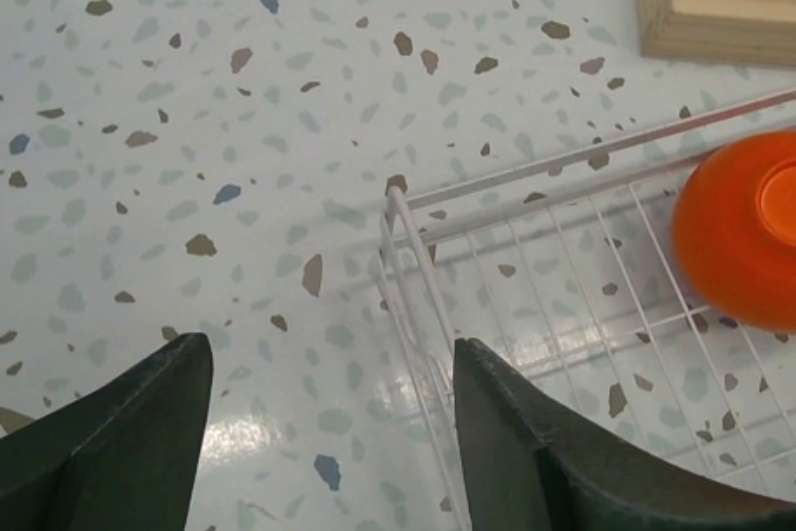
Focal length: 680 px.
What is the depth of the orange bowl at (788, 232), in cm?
35.4
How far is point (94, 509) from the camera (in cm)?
8.4
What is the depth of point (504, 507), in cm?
10.0
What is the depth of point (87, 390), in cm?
39.7
